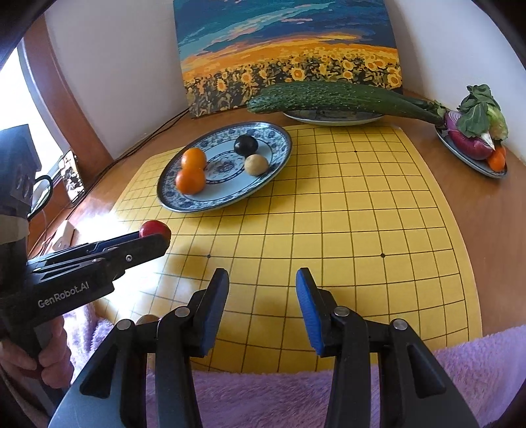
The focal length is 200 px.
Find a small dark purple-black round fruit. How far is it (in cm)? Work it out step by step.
Location: (245, 146)
Edge pixels: (235, 140), (256, 150)
Size in pixels = sqrt((256 - 235)^2 + (150 - 140)^2) = 23 px
True size ≈ 2.8 cm
Distance from the camera = focal length * true size / size in pixels = 200 * 2.8 / 23 = 24.3 cm
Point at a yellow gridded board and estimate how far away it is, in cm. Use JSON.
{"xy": [355, 208], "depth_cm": 16.2}
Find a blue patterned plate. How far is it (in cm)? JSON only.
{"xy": [229, 183], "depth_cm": 21.6}
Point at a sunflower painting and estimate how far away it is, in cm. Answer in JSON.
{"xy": [238, 48], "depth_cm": 31.5}
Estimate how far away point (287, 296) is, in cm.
13.2
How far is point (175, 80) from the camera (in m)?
0.427
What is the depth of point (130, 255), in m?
0.117
